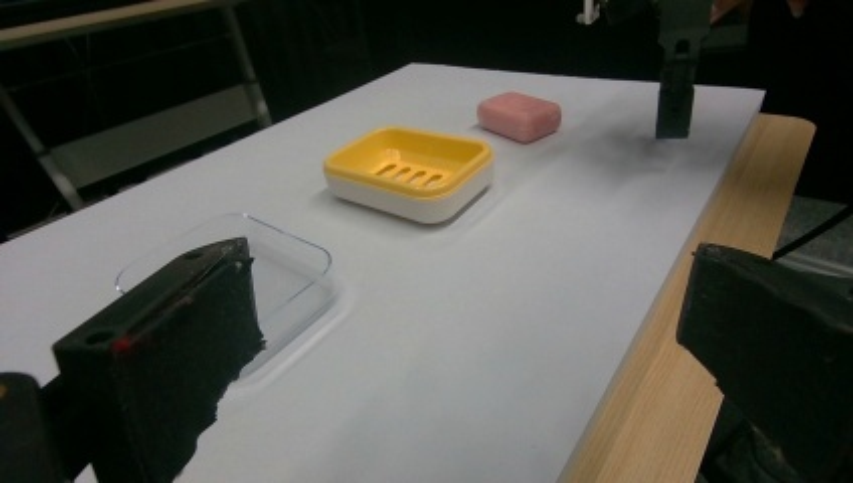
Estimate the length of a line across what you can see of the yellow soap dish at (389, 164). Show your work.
Real size ≈ 13.9 cm
Opposite edges: (327, 161), (486, 186)
Size in pixels = √((486 - 327)² + (186 - 161)²) = 161 px
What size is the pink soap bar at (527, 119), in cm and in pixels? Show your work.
Real size ≈ 8.2 cm
Opposite edges: (480, 106), (555, 127)
Size in pixels = √((555 - 480)² + (127 - 106)²) = 78 px
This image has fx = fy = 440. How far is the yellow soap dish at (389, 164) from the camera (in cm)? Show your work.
Distance = focal length · real size / size in pixels = 440 · 13.9 / 161 = 38.0 cm
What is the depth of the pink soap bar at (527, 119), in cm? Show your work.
Distance = focal length · real size / size in pixels = 440 · 8.2 / 78 = 46.3 cm
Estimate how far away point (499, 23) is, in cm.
108.3
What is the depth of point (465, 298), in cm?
27.2
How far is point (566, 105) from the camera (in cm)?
51.4
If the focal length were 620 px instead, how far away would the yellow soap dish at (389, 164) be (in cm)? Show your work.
Distance = focal length · real size / size in pixels = 620 · 13.9 / 161 = 53.5 cm
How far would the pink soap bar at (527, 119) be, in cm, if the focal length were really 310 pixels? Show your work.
Distance = focal length · real size / size in pixels = 310 · 8.2 / 78 = 32.6 cm
